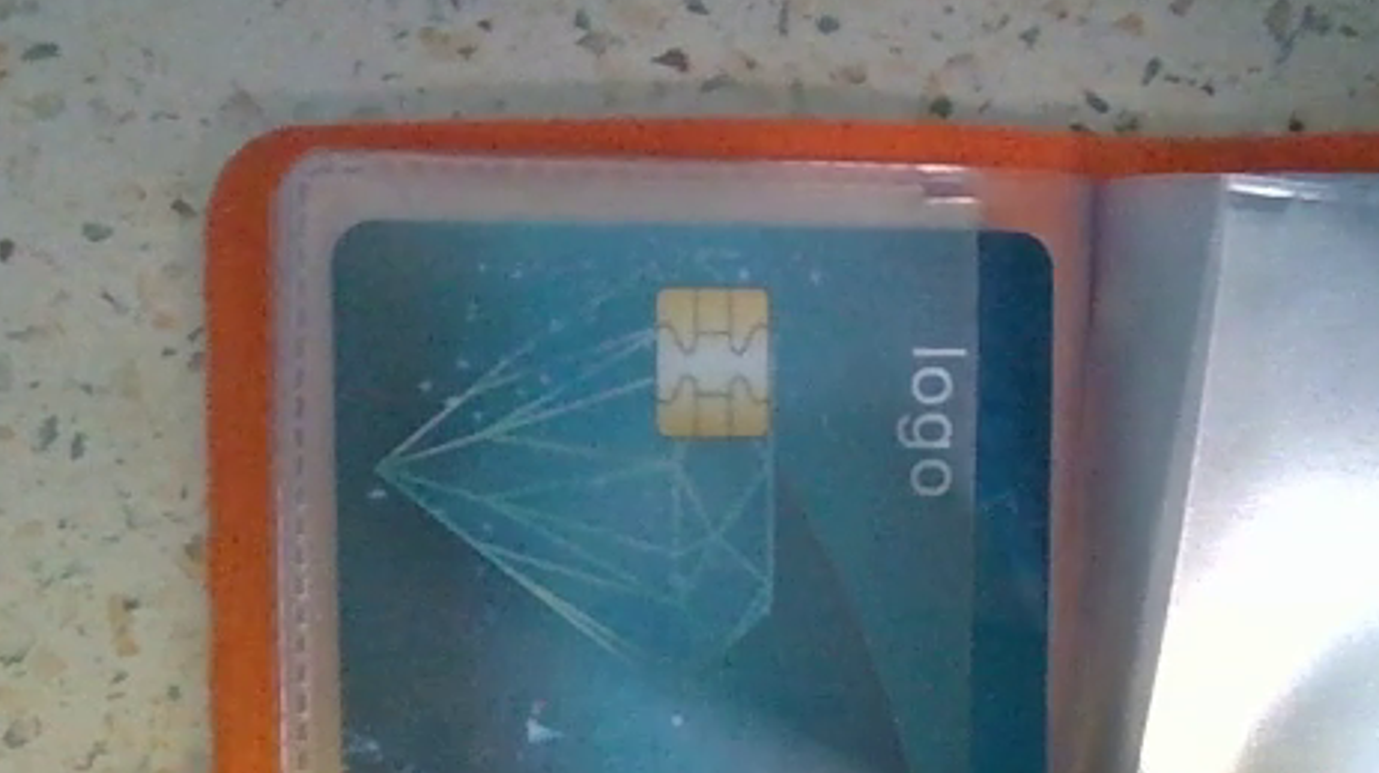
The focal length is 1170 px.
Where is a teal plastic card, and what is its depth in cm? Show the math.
Location: (613, 616)
Edges: (341, 686), (1043, 686)
Apparent span = 1043 - 341 = 702 px
Actual span ≈ 5.4 cm
Depth = focal length * actual span / apparent span = 1170 * 5.4 / 702 = 9.0 cm
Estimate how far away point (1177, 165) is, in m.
0.101
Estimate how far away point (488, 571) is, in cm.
9.0
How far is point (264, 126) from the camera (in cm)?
9.3
